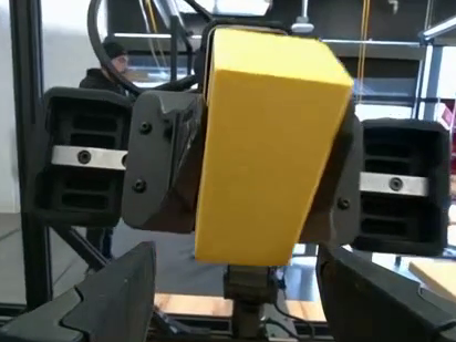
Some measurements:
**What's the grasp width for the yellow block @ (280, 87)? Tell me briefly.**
Looks like 2.9 cm.

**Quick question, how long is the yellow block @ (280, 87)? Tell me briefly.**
My estimate is 6.4 cm.

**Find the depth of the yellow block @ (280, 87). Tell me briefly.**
Approximately 7.7 cm.

